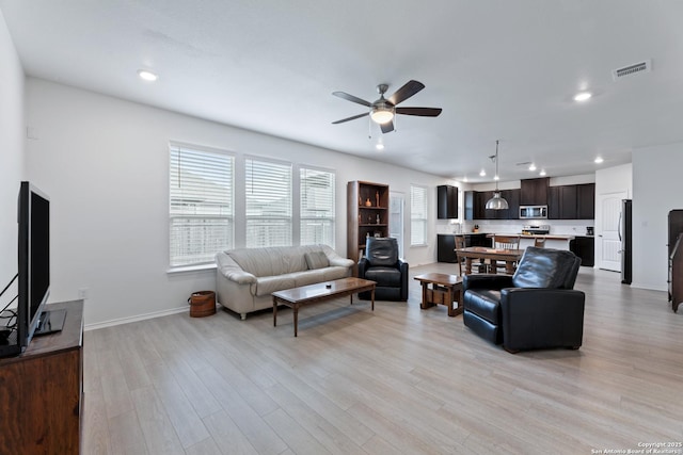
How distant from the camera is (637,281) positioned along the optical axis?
5.73 metres

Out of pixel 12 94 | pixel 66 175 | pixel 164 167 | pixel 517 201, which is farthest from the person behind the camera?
pixel 517 201

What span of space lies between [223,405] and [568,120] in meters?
5.43

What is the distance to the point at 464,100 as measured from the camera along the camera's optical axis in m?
3.61

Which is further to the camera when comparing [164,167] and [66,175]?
[164,167]

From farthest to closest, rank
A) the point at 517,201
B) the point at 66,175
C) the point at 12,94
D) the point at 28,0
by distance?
the point at 517,201
the point at 66,175
the point at 12,94
the point at 28,0

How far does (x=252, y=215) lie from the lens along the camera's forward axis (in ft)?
16.1

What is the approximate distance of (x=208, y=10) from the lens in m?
2.12

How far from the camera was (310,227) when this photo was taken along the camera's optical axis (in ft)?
19.0

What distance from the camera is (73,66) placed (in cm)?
292

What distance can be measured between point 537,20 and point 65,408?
144 inches

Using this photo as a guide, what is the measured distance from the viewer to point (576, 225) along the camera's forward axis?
873cm

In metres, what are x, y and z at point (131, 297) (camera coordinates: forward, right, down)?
(3.76, -2.67, 0.90)

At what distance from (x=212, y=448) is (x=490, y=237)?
385 inches

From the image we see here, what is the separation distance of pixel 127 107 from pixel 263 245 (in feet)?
8.69

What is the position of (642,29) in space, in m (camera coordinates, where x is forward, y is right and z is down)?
(2.25, 2.29, -1.51)

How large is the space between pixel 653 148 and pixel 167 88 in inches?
320

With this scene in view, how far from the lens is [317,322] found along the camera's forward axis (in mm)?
3760

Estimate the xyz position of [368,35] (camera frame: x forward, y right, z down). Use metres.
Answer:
(2.38, 0.22, -1.55)

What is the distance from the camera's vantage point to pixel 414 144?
18.4 feet

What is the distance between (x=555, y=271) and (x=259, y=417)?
122 inches

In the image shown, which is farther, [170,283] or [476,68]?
[170,283]

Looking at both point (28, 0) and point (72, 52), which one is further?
point (72, 52)
